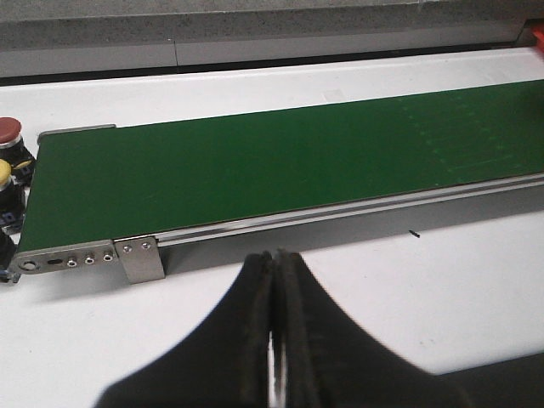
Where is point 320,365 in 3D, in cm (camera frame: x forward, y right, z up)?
(6.8, 0.8, -2.9)

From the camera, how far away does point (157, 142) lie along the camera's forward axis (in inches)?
17.26

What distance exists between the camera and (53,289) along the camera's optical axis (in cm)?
39.4

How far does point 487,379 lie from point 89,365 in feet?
1.095

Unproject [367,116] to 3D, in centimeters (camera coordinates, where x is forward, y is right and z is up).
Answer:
(48.1, 10.9, 8.0)

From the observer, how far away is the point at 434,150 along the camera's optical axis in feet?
1.459

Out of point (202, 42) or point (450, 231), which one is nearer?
point (450, 231)

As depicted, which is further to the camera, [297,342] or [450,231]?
[450,231]

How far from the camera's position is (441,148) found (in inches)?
17.57

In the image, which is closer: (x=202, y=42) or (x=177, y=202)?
(x=177, y=202)

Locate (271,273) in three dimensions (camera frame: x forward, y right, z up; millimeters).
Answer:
(110, 0, -23)

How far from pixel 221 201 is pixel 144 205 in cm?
7.0

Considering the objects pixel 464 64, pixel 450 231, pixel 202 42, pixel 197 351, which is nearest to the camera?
pixel 197 351

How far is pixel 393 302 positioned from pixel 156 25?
18.43 inches

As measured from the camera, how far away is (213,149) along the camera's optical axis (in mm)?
435

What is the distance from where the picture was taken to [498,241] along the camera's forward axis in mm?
451

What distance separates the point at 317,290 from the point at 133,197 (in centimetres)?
32.2

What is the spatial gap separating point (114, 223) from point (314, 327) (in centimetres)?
31.9

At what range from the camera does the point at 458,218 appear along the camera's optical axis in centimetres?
47.2

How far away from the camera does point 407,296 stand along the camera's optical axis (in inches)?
15.88

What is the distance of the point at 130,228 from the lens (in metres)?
0.361

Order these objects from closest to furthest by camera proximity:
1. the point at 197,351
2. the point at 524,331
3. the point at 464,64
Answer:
the point at 197,351 < the point at 524,331 < the point at 464,64

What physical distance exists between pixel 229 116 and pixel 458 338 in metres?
0.318
